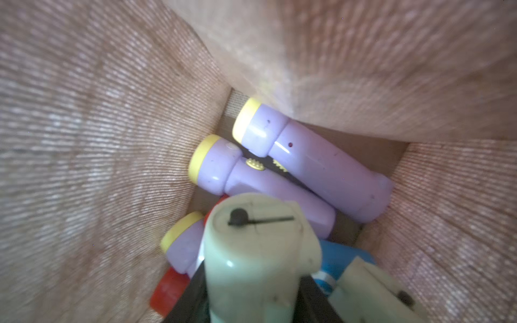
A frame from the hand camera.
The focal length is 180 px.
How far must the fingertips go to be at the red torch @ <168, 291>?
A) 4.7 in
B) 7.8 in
A
